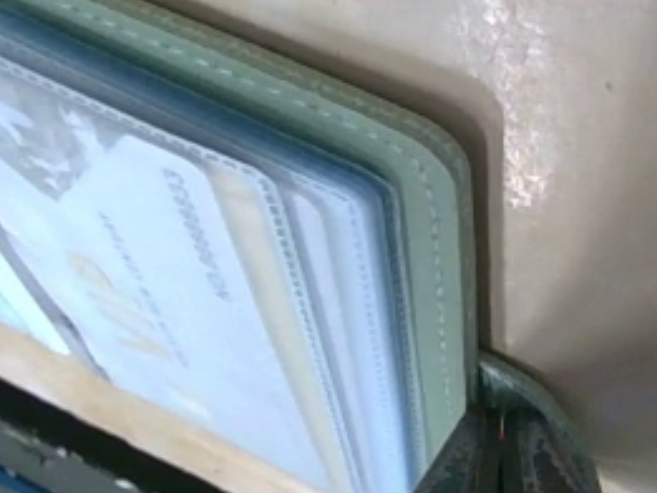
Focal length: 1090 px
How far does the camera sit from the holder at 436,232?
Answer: The depth is 11.7 centimetres.
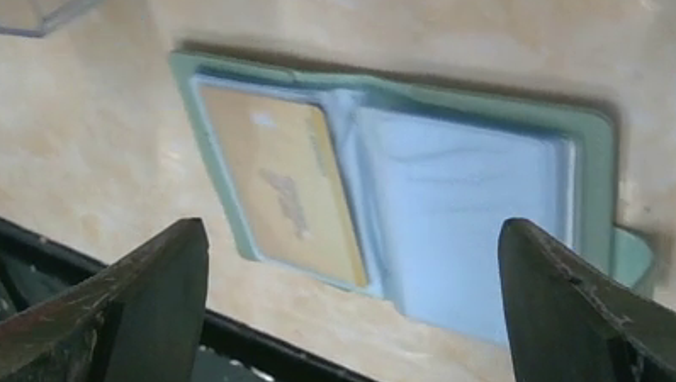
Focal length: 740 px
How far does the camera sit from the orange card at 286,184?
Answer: The depth is 27.2 centimetres.
